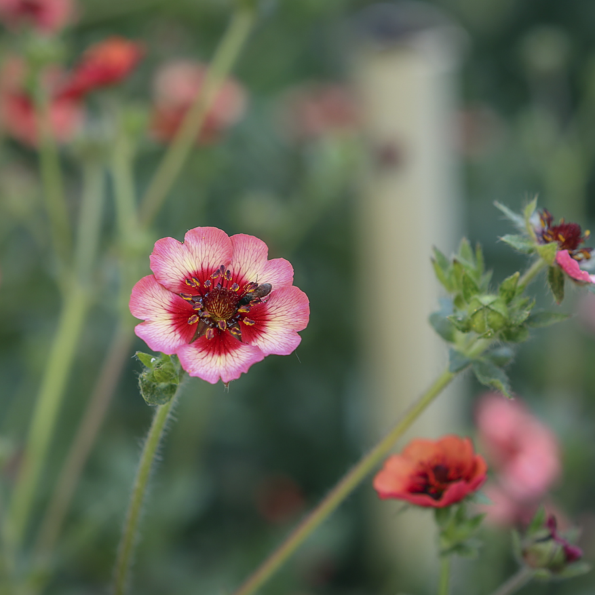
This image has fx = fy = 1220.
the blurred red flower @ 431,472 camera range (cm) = 18.1
